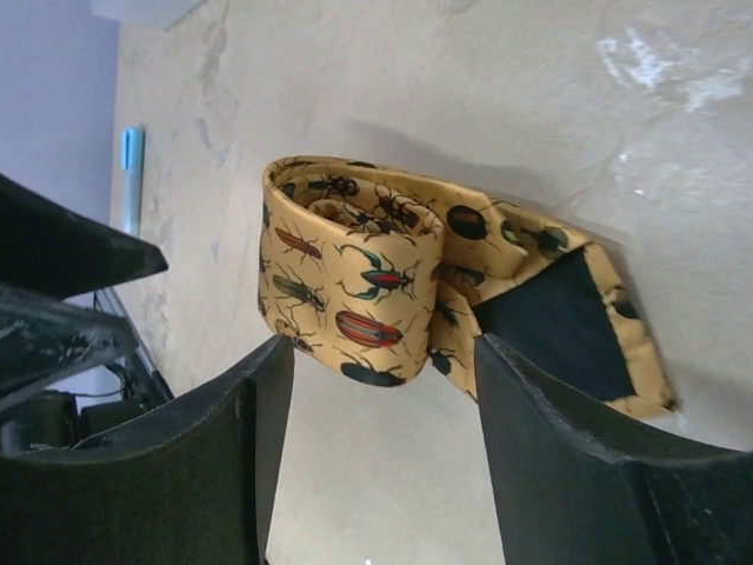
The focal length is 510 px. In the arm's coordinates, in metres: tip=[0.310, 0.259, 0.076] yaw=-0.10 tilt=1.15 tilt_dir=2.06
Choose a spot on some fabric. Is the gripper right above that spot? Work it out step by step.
Fabric: pixel (408, 264)
Where the gripper would land: (509, 328)
Error right in the image ~ -0.015 m
Error up in the image ~ 0.024 m
Image right, in the arm's axes = (cos(yaw), sin(yaw)) = (cos(-0.10), sin(-0.10)) = (0.995, -0.100)
Image up, in the arm's axes = (-sin(yaw), cos(yaw)) = (0.100, 0.995)
Move = error right * image right + error up * image up = -0.015 * (0.995, -0.100) + 0.024 * (0.100, 0.995) = (-0.013, 0.025) m
New position = tip + move = (0.310, 0.259) + (-0.013, 0.025) = (0.297, 0.284) m
Length of the move = sqrt((-0.013)**2 + 0.025**2) = 0.028 m
Lined up (within 0.02 m)? 0.028 >= 0.02, so no
